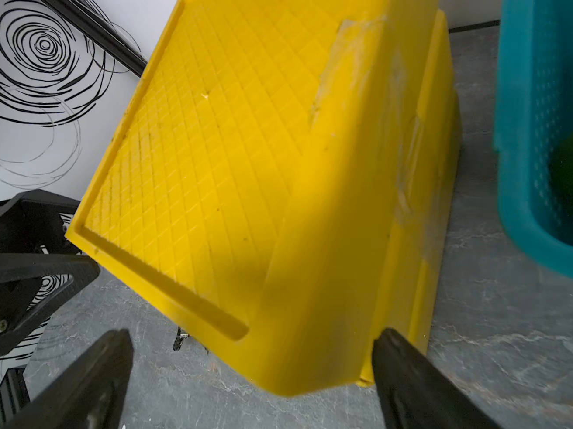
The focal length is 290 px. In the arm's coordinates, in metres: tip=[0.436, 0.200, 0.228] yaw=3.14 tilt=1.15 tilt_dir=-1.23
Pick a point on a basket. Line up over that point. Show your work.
Basket: at (566, 53)
Spot straight below the gripper: (252, 343)
Gap right in the picture ≈ 0.182 m
Gap up in the picture ≈ 0.207 m
Picture right, in the arm's axes = (cos(yaw), sin(yaw)) = (cos(3.14), sin(3.14)) = (-1.000, 0.002)
Picture up, in the arm's axes = (-sin(yaw), cos(yaw)) = (-0.002, -1.000)
Move = gap right × picture right + gap up × picture up = 0.182 × (-1.000, 0.002) + 0.207 × (-0.002, -1.000) = (-0.182, -0.207) m
Goal = tip + move = (0.436, 0.200) + (-0.182, -0.207) = (0.254, -0.007) m
Distance to move = √((-0.182)² + (-0.207)²) = 0.276 m
Lined up already (within 0.02 m)? 0.276 ≥ 0.02, so no
